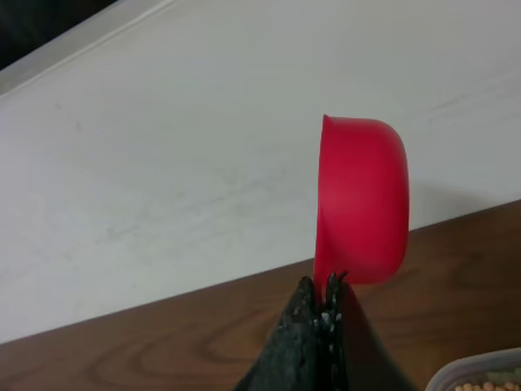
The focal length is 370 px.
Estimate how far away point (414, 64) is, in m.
0.370
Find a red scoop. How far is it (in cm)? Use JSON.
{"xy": [364, 175], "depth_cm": 10.0}
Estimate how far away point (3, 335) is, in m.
0.688
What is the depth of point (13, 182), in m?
0.479
